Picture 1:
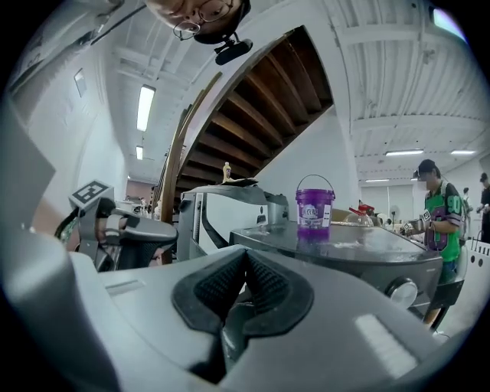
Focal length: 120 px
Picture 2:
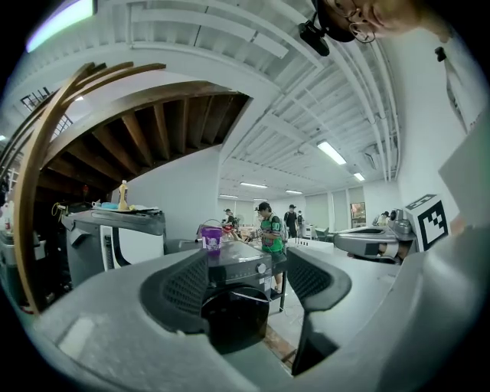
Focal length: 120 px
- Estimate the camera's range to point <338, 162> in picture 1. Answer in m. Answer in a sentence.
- Its depth is about 1.32 metres.
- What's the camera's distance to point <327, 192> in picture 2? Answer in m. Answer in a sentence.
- It's about 4.95 metres away.
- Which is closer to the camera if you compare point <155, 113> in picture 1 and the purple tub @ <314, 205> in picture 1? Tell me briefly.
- Closer: the purple tub @ <314, 205> in picture 1
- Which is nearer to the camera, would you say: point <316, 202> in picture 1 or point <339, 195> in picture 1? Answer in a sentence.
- It looks like point <316, 202> in picture 1 is nearer.
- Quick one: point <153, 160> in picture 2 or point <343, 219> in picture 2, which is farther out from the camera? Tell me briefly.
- point <343, 219> in picture 2
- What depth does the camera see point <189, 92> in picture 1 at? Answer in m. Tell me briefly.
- Depth: 1.18 metres.
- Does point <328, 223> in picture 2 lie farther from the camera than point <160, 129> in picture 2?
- yes
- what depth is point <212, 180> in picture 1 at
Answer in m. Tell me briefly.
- Looks like 1.79 metres.
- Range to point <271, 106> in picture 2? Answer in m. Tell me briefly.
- Looks like 1.17 metres.
